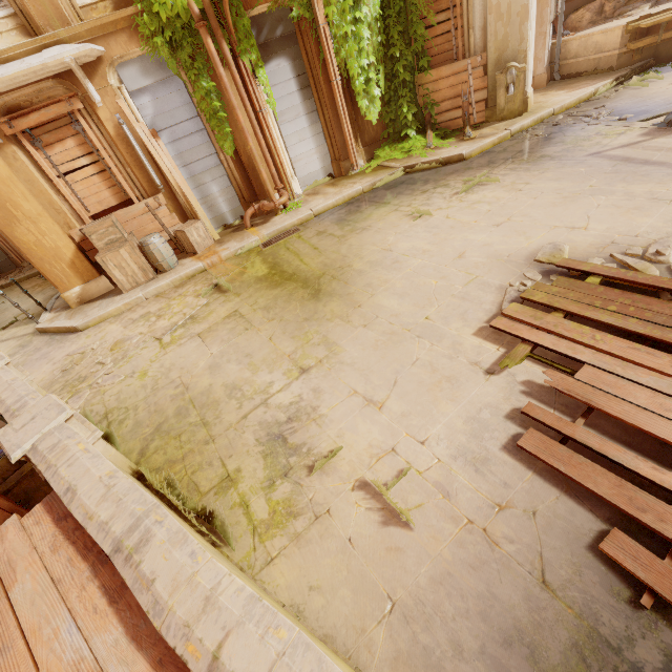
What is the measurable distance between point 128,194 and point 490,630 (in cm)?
1002

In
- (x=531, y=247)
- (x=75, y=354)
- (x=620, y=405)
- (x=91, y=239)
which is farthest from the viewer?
(x=91, y=239)

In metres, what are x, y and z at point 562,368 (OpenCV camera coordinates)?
(2.18, 0.31, 3.24)

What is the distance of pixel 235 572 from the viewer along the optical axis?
2320 millimetres

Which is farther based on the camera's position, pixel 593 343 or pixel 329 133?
pixel 329 133

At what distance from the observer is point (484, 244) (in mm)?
5324

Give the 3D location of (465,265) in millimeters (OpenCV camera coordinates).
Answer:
(1948, -1065, 5047)

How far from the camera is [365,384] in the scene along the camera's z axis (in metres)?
3.86

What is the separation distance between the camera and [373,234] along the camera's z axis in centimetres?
679

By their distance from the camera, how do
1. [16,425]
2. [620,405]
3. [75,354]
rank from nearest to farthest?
[620,405]
[16,425]
[75,354]

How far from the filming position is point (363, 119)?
9883mm

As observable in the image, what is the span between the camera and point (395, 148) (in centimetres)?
998

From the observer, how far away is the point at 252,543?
9.50 ft

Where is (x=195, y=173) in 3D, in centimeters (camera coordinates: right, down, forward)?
(-359, -416, 862)

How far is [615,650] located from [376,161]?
35.2ft

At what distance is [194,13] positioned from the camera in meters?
6.56

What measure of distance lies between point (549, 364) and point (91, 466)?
160 inches

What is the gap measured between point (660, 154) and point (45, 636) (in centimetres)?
951

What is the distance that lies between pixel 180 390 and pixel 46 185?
6287 mm

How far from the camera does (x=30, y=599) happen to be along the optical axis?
6.88 feet

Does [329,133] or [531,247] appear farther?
[329,133]

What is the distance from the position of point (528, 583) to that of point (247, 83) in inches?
392

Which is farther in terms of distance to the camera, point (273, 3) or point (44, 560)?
point (273, 3)
